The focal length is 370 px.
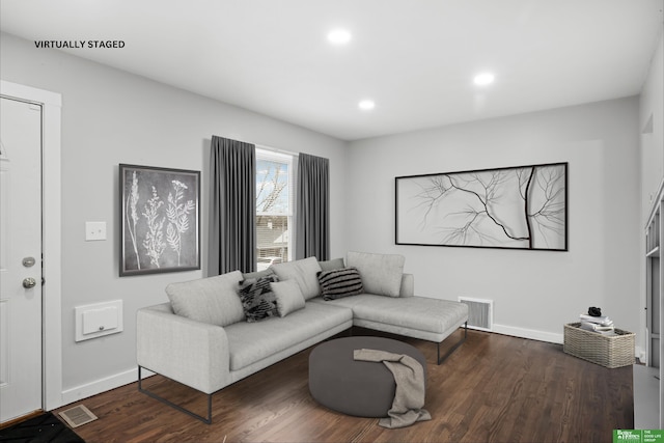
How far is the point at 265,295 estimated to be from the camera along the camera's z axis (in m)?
3.28

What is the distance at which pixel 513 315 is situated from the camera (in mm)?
4340

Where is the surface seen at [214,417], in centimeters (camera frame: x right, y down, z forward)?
(-79, 131, 247)

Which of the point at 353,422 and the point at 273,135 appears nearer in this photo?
the point at 353,422

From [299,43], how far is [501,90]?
2081mm

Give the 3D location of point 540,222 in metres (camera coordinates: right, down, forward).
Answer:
(2.35, 0.01, 4.17)

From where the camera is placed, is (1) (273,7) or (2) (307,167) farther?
(2) (307,167)

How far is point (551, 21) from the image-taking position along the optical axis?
7.59 feet

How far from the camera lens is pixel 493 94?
12.0 ft

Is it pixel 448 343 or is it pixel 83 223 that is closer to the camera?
pixel 83 223

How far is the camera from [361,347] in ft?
9.39

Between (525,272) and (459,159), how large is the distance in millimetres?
1580

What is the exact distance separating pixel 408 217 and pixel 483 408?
2.92 meters

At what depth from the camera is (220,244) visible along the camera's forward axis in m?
3.75

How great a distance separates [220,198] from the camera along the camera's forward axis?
376 centimetres

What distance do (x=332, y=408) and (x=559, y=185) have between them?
3.37m

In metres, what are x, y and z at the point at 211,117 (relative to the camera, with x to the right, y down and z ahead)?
(-1.23, -1.06, 3.77)

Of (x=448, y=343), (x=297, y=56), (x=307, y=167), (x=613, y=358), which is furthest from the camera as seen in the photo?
(x=307, y=167)

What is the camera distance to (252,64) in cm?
296

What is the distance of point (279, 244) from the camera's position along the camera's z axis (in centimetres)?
475

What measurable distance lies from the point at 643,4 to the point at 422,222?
10.6ft

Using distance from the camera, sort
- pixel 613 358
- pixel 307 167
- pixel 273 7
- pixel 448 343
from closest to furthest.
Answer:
pixel 273 7 < pixel 613 358 < pixel 448 343 < pixel 307 167

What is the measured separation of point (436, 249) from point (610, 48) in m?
2.85
